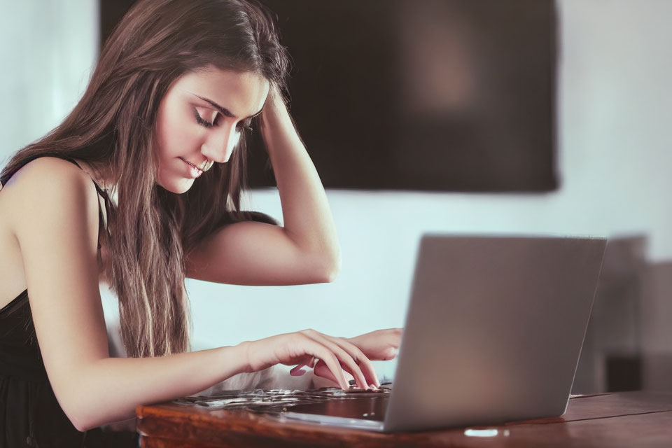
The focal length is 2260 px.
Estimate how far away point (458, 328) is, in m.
2.441
